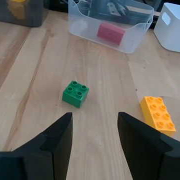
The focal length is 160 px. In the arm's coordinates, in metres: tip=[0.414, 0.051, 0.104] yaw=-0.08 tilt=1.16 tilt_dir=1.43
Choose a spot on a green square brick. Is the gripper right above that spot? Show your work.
Green square brick: pixel (76, 93)
Spot straight below the gripper: (77, 172)
Gap right in the picture ≈ -0.005 m
Gap up in the picture ≈ 0.097 m
Picture right, in the arm's axes = (cos(yaw), sin(yaw)) = (cos(-0.08), sin(-0.08)) = (0.997, -0.080)
Picture up, in the arm's axes = (-sin(yaw), cos(yaw)) = (0.080, 0.997)
Move = gap right · picture right + gap up · picture up = -0.005 · (0.997, -0.080) + 0.097 · (0.080, 0.997) = (0.003, 0.097) m
New position = tip + move = (0.414, 0.051) + (0.003, 0.097) = (0.417, 0.148) m
Distance to move = √(0.003² + 0.097²) = 0.097 m
Lined up (within 0.02 m)? 0.097 ≥ 0.02, so no
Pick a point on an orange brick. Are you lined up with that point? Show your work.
Orange brick: pixel (158, 114)
Spot straight below the gripper: (77, 172)
Gap right in the picture ≈ 0.113 m
Gap up in the picture ≈ 0.075 m
Picture right, in the arm's axes = (cos(yaw), sin(yaw)) = (cos(-0.08), sin(-0.08)) = (0.997, -0.080)
Picture up, in the arm's axes = (-sin(yaw), cos(yaw)) = (0.080, 0.997)
Move = gap right · picture right + gap up · picture up = 0.113 · (0.997, -0.080) + 0.075 · (0.080, 0.997) = (0.119, 0.066) m
New position = tip + move = (0.414, 0.051) + (0.119, 0.066) = (0.533, 0.117) m
Distance to move = √(0.119² + 0.066²) = 0.136 m
Lined up (within 0.02 m)? 0.136 ≥ 0.02, so no
